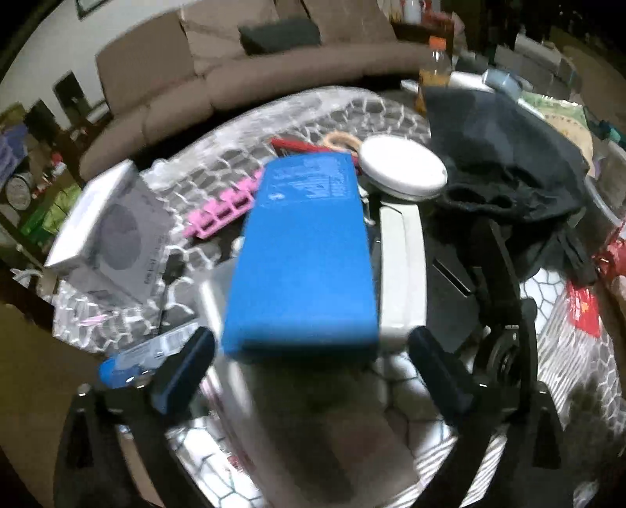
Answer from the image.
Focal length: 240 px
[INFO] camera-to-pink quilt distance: not in frame
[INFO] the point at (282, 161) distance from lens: 19.0 cm
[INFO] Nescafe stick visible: no
